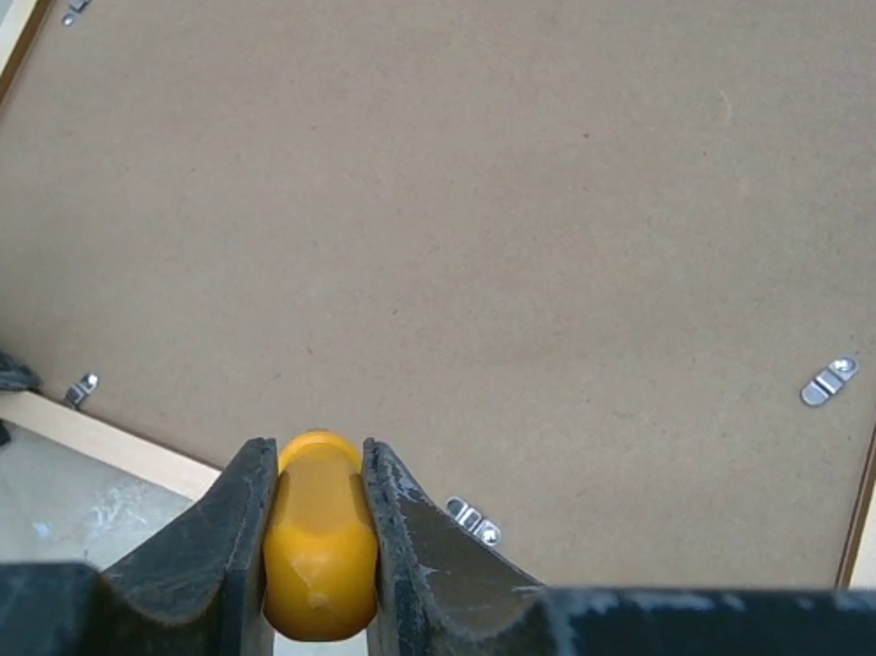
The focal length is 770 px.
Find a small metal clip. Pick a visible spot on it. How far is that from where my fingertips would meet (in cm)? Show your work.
Where the fingertips would meet: pixel (323, 464), depth: about 14.8 cm
Small metal clip: pixel (831, 380), depth: about 26.9 cm
Ahead = object depth - fingertip depth = 26.9 - 14.8 = 12.1 cm
Right of the fingertips: about 17.8 cm
Down from the fingertips: about -0.8 cm
Total distance = sqrt(ahead^2 + right^2 + down^2) = sqrt(12.1^2 + 17.8^2 + (-0.8)^2) = 21.5 cm
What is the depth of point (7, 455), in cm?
34.7
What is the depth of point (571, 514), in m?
0.279
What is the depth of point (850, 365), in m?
0.269
